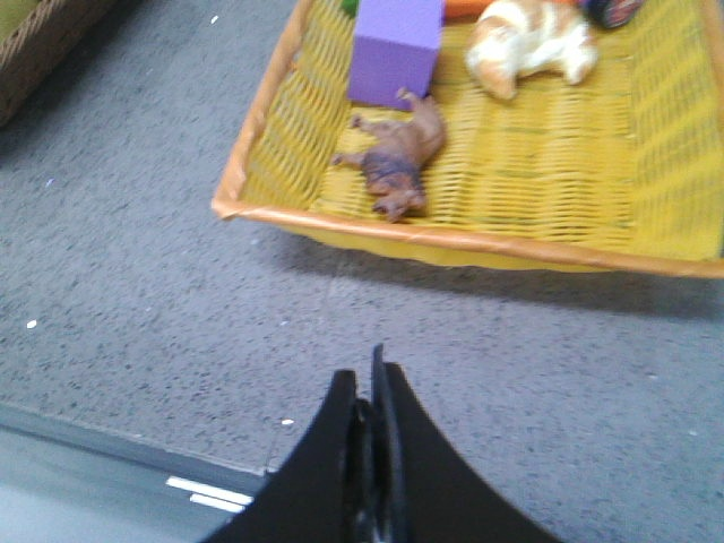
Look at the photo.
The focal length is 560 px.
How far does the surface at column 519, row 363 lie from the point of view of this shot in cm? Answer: about 32.8 cm
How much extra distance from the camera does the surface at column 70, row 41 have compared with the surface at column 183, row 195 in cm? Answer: about 7.4 cm
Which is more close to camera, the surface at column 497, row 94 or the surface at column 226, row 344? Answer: the surface at column 226, row 344
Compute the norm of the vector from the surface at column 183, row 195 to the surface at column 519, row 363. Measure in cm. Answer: about 26.0 cm
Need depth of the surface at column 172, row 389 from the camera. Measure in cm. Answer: about 32.7 cm
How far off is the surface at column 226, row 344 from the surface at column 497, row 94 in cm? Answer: about 27.1 cm
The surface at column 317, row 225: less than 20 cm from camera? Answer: no
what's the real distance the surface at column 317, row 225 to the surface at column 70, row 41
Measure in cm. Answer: about 33.8 cm
